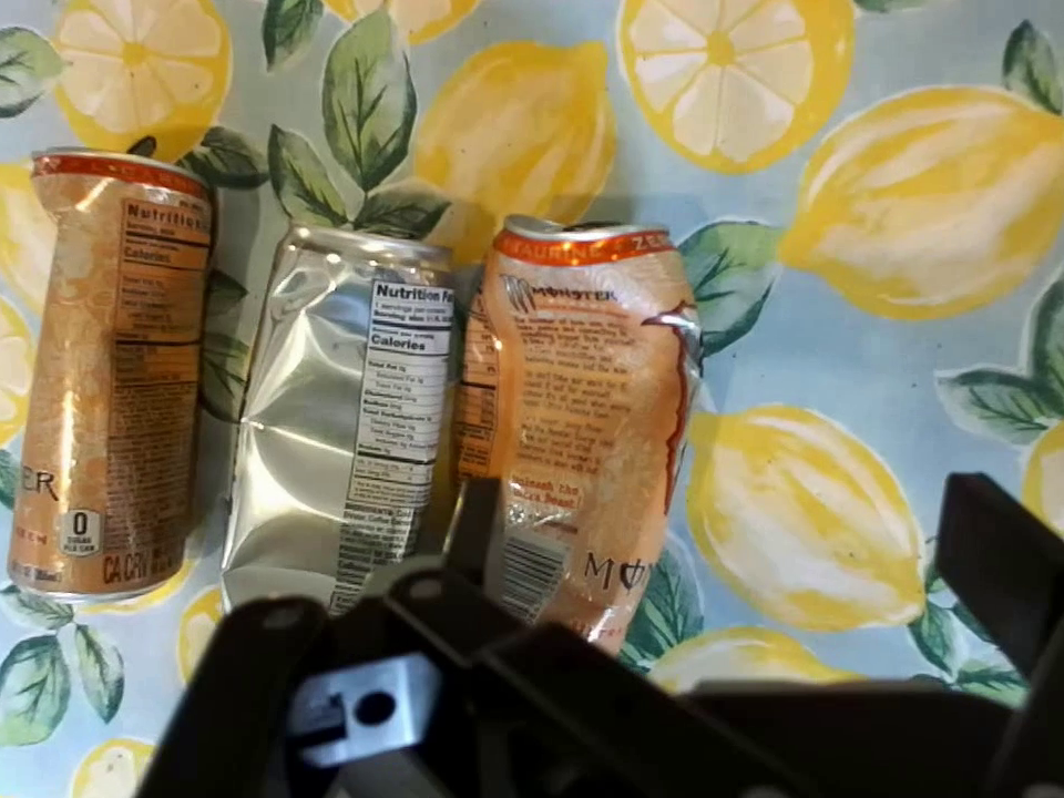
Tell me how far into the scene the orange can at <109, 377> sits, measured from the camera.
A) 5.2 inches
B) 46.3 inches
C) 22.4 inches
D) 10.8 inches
D)
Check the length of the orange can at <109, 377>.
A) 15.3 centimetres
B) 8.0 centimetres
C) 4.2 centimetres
A)
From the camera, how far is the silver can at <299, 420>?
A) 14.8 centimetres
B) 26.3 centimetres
B)
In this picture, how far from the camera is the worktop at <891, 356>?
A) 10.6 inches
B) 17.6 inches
A)
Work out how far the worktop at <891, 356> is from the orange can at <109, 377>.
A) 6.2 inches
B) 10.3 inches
B)
